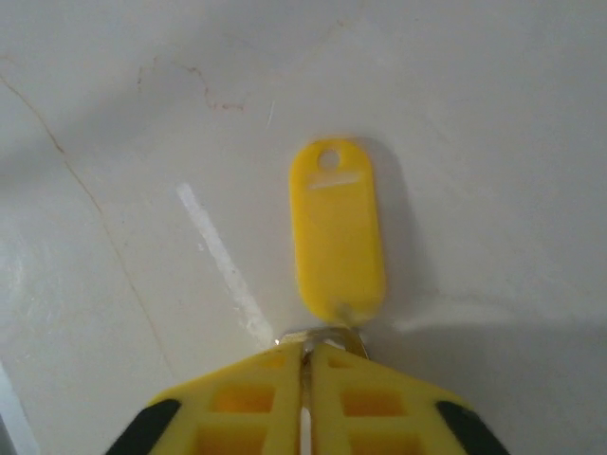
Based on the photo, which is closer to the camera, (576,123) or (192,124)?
(576,123)

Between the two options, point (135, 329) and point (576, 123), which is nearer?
point (576, 123)

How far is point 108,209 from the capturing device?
0.373ft

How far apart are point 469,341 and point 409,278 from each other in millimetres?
21

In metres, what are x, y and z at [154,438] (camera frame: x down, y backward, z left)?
(0.031, -0.055, 0.022)

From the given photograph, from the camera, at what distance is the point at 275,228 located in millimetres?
103

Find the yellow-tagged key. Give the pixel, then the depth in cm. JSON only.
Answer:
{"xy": [337, 237], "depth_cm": 9.6}

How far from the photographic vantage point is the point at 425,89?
96mm

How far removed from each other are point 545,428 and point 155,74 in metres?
0.14

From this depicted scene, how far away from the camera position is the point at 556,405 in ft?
0.28

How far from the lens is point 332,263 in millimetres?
96

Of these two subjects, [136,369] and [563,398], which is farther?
[136,369]

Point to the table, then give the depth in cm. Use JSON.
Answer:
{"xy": [493, 114], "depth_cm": 9.3}

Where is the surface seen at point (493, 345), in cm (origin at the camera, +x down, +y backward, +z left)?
(2.9, -9.0, -4.7)

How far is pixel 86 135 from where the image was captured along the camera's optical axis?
116mm

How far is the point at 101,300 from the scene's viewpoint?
113mm

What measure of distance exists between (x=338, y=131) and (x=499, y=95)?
1.62 inches

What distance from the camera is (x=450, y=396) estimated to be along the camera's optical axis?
0.07 m

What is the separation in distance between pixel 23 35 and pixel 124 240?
79 millimetres
